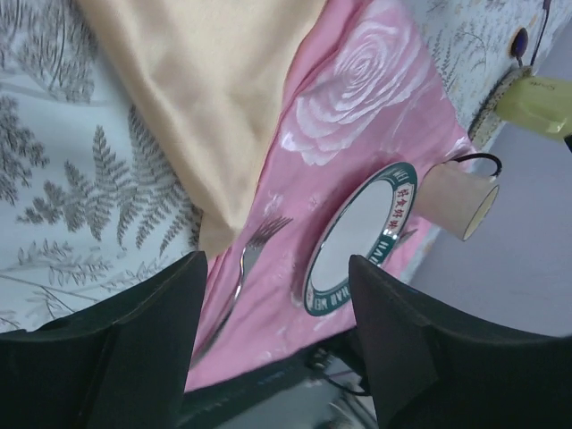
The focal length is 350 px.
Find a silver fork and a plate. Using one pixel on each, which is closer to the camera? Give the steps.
Silver fork: at (269, 228), depth ~ 28.1 cm
Plate: at (366, 227), depth ~ 42.0 cm
Depths: 28.1 < 42.0
Closer: silver fork
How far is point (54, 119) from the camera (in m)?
0.14
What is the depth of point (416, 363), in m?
0.07
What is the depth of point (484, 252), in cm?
74.2
